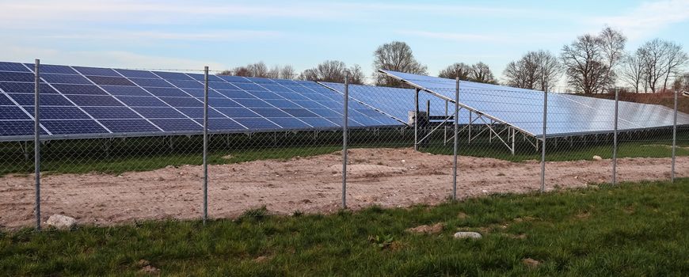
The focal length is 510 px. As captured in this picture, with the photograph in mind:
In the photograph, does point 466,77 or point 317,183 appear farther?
point 466,77

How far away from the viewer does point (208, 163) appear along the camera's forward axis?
1395 centimetres

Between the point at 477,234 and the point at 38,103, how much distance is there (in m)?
5.46

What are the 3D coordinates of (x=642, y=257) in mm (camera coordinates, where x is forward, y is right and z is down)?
(5273, 3085, 1233)

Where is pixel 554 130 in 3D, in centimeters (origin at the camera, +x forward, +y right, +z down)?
(1889, 779, -31)

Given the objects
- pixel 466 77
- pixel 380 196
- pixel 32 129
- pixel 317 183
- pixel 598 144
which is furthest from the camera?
pixel 466 77

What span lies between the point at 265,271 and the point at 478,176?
28.5 ft

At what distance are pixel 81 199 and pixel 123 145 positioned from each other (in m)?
9.44

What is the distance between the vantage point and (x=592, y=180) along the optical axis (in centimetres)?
1218

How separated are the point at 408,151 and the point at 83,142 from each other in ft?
37.0

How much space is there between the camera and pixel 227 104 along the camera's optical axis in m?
20.5

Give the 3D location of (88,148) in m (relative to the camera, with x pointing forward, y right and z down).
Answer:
(16.23, -8.16, 0.32)

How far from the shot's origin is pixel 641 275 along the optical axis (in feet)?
15.7

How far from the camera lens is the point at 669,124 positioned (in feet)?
100

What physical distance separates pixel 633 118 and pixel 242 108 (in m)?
23.1

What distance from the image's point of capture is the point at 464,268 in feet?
16.0

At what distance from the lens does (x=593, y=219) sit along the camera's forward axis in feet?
23.8

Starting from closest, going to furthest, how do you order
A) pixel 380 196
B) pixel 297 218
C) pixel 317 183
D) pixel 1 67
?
pixel 297 218 → pixel 380 196 → pixel 317 183 → pixel 1 67

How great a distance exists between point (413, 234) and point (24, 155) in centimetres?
1185

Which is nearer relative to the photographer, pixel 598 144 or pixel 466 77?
pixel 598 144

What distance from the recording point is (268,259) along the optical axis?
527cm

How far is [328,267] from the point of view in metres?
4.98

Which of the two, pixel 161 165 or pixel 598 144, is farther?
pixel 598 144
